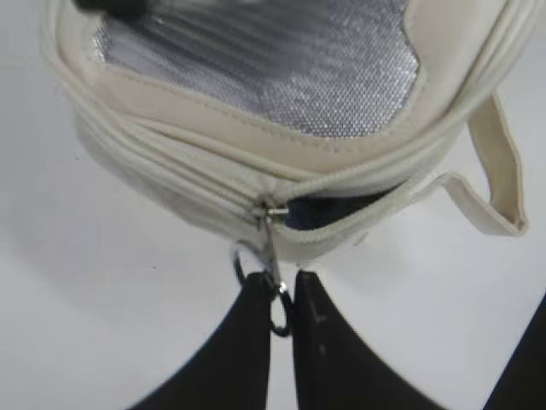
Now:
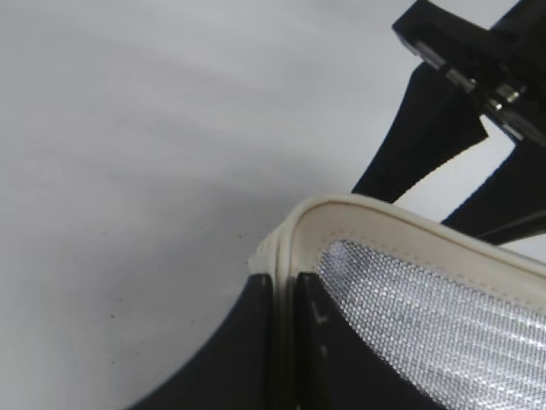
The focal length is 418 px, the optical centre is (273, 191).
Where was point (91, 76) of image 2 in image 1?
out of view
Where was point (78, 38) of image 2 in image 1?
out of view
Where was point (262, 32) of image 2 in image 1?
out of view
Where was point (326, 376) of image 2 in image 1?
on the gripper
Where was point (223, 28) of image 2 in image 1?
out of view
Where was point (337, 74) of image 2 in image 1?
out of view
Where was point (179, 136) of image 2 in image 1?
out of view
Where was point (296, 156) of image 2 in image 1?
out of view
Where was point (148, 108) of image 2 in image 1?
out of view
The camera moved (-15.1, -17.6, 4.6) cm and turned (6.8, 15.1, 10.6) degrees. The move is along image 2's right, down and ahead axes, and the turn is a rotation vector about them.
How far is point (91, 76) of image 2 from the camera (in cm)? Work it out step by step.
Match in image 1: out of view, so can't triangulate
Depth ≈ 31.8 cm
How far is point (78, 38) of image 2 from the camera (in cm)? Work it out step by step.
Match in image 1: out of view, so can't triangulate
Depth ≈ 32.7 cm
